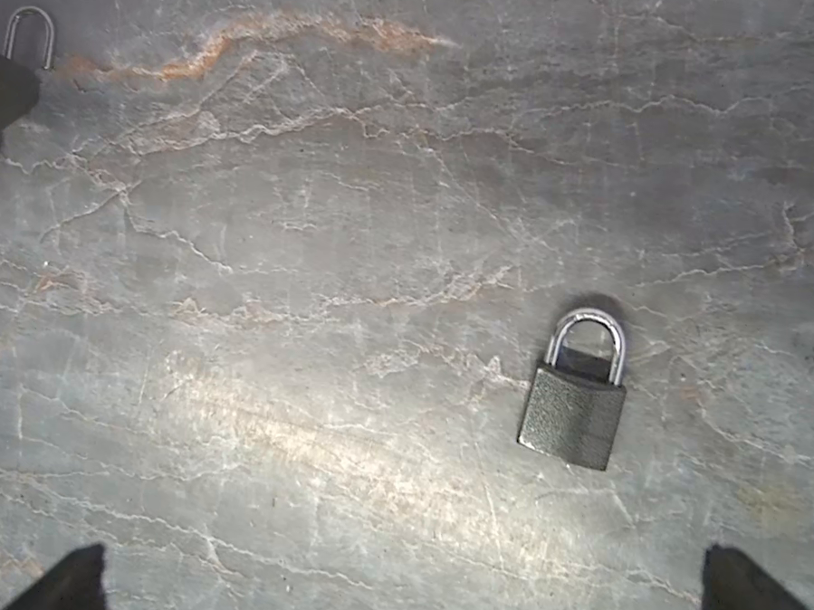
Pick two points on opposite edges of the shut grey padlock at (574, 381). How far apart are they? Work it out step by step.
Physical span ≈ 3.2 cm
Endpoints: (533, 371), (626, 395)
Apparent span = √((626 - 533)² + (395 - 371)²) = 96 px
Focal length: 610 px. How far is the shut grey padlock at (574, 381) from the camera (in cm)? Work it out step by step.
Depth = focal length · physical span / apparent span = 610 · 3.2 / 96 = 20.3 cm
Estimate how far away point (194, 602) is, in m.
0.255
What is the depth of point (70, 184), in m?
0.262
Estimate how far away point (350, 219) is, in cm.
23.8
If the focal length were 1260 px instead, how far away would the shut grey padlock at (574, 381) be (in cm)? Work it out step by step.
Depth = focal length · physical span / apparent span = 1260 · 3.2 / 96 = 42.0 cm
